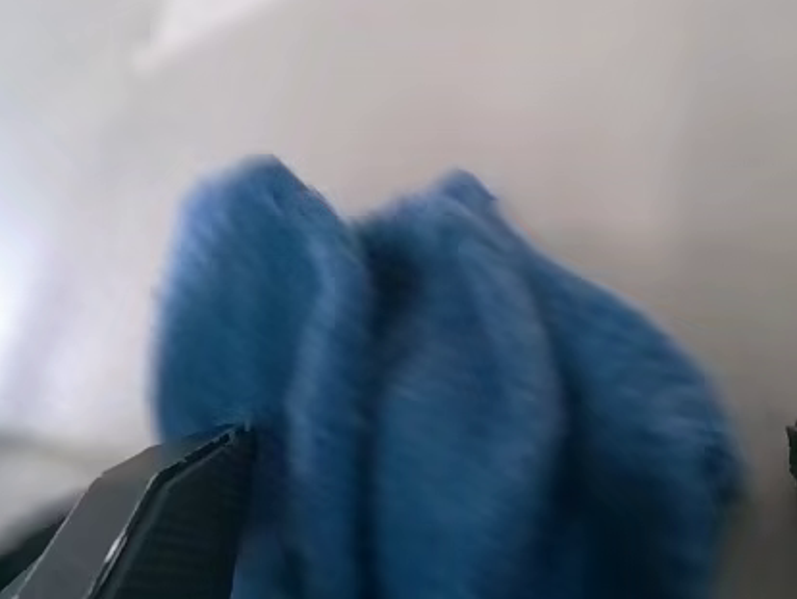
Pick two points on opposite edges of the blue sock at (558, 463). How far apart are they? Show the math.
True size ≈ 5.8 cm
Opposite edges: (263, 453), (738, 470)
Size in the image = √((738 − 263)² + (470 − 453)²) = 475 px
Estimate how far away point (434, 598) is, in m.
0.085
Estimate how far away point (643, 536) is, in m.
0.084
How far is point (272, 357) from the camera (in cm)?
10.1
